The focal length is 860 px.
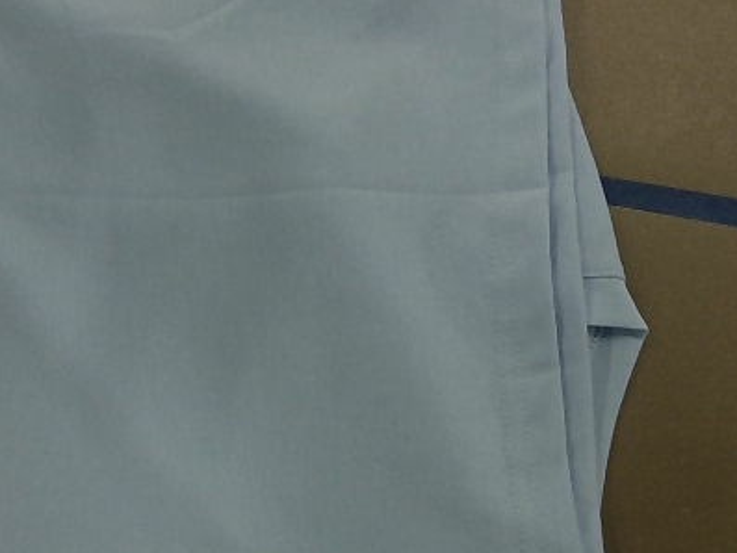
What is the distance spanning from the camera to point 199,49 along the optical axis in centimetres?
31.6

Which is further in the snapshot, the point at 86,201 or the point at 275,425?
the point at 86,201

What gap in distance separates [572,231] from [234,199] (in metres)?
0.117

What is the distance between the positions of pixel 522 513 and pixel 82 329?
0.523 feet

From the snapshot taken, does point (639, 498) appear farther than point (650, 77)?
No

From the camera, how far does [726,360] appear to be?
0.917 ft

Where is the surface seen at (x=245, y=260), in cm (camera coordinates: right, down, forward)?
(-4.2, -0.5, 29.8)

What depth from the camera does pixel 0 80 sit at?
0.320m

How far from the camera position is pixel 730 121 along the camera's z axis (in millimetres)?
295

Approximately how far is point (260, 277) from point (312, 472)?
0.223ft

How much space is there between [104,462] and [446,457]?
113 mm

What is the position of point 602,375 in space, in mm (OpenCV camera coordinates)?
(78, 33, 282)

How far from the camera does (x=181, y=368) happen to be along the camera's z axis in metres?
0.292

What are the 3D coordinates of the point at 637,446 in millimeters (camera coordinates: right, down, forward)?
(88, 56, 277)

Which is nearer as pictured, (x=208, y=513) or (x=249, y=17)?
(x=208, y=513)

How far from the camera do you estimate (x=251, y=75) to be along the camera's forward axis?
1.022ft

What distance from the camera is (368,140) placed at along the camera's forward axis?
0.302 m

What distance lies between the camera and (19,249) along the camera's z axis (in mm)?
306

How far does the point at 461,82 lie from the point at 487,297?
78 millimetres

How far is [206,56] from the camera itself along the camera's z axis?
31.5 cm
